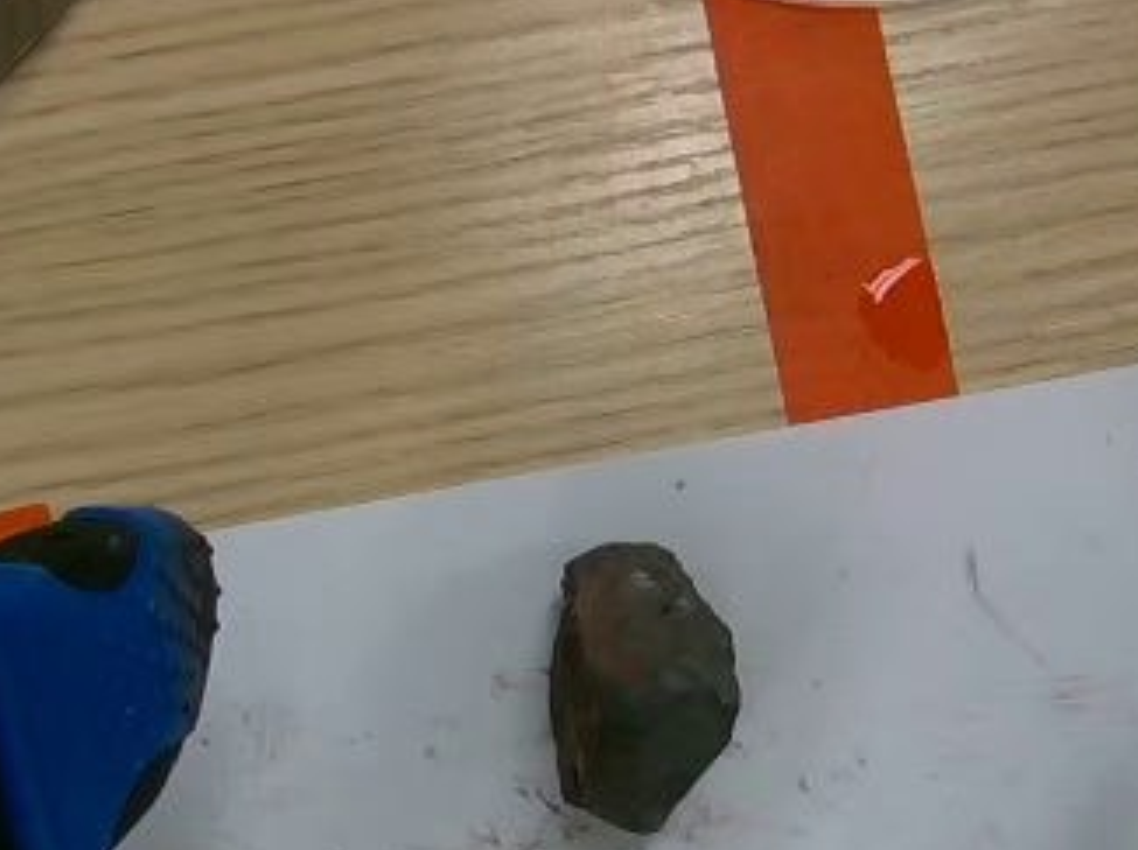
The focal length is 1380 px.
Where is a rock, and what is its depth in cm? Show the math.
Location: (646, 687)
Opposite edges: (642, 543), (642, 834)
Size in the image = 834 - 543 = 291 px
Physical size: about 3.0 cm
Distance from the camera = focal length * physical size / size in the image = 1380 * 3.0 / 291 = 14.2 cm
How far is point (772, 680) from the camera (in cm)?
15.4
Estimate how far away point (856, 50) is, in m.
0.162
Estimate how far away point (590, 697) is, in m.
0.134
